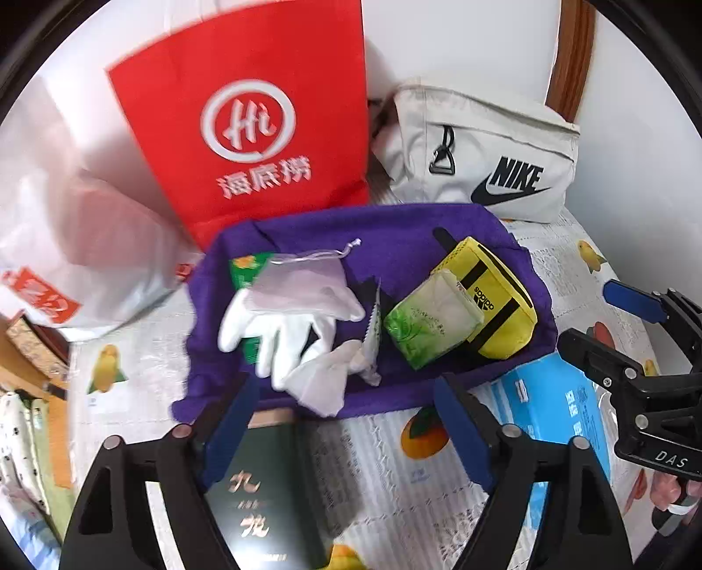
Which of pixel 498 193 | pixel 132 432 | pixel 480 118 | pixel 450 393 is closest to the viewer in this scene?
pixel 450 393

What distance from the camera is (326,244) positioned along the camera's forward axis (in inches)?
12.01

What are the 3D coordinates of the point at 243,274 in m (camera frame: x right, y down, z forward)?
(-0.112, -0.033, 0.278)

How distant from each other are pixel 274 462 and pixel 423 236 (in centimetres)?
28.3

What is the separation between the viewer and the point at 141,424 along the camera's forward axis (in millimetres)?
204

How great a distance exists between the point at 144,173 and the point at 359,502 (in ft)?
1.475

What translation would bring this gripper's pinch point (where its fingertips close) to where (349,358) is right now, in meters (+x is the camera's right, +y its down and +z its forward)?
(0.003, 0.008, 0.084)

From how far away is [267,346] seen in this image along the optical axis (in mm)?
211

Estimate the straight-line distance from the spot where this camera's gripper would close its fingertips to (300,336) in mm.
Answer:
89

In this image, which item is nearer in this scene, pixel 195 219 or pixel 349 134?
pixel 349 134

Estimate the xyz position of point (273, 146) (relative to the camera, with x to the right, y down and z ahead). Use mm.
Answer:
(-69, -149, 216)

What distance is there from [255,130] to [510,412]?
1.101ft

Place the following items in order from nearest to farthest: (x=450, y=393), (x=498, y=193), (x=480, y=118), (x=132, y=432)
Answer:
1. (x=450, y=393)
2. (x=132, y=432)
3. (x=480, y=118)
4. (x=498, y=193)

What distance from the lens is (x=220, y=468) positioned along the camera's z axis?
0.068m

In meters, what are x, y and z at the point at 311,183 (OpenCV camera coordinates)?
(-0.037, -0.129, 0.266)

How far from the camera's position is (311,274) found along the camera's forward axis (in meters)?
0.249

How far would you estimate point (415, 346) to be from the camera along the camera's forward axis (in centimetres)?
21.6

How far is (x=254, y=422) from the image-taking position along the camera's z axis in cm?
15.8

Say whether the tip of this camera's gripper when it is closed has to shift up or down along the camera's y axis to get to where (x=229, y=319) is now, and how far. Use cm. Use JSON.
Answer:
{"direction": "up", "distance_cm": 2.2}

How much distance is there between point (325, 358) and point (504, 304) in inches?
6.46

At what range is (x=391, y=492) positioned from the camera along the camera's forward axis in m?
0.182

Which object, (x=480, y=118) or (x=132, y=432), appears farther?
(x=480, y=118)

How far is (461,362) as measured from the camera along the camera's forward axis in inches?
9.03

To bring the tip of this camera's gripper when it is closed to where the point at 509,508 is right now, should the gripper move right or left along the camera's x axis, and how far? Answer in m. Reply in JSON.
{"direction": "right", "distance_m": 0.039}

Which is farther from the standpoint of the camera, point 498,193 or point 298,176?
point 498,193

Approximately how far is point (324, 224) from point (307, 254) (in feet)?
0.138

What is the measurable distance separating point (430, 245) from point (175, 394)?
32.9cm
